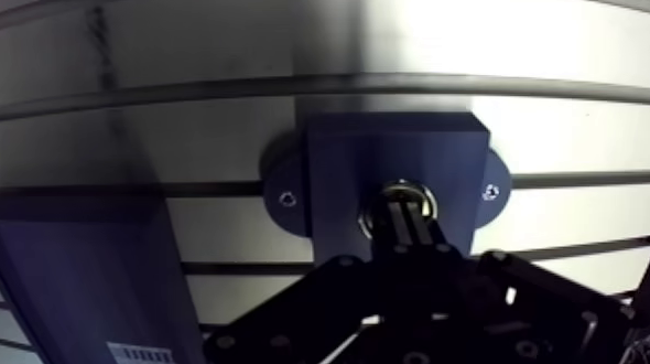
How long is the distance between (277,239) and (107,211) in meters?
0.088

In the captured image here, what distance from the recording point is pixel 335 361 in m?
0.093

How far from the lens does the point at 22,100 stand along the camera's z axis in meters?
0.177

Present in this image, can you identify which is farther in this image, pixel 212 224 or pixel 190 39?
pixel 212 224

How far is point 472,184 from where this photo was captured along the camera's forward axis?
0.568 feet

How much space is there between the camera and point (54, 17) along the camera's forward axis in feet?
0.520

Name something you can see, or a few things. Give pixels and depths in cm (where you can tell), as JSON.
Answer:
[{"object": "dark blue housing block", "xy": [336, 166], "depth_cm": 16.8}, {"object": "metal bearing ring", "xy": [415, 191]}]

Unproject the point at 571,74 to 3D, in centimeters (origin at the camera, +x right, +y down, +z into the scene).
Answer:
(11.8, -5.1, 17.4)

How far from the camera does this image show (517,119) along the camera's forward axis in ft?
0.608

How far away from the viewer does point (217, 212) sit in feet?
0.687

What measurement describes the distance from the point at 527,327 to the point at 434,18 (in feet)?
0.421

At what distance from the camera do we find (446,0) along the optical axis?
0.160 meters

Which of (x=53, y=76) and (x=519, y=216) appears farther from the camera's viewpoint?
(x=519, y=216)

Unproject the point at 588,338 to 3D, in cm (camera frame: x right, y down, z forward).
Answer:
(7.4, 4.4, 9.6)

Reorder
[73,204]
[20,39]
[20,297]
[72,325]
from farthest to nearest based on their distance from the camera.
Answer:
[72,325], [20,297], [73,204], [20,39]

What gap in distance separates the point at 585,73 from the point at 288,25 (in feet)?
0.469

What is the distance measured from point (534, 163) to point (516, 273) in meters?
0.097

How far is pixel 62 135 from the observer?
18.7cm
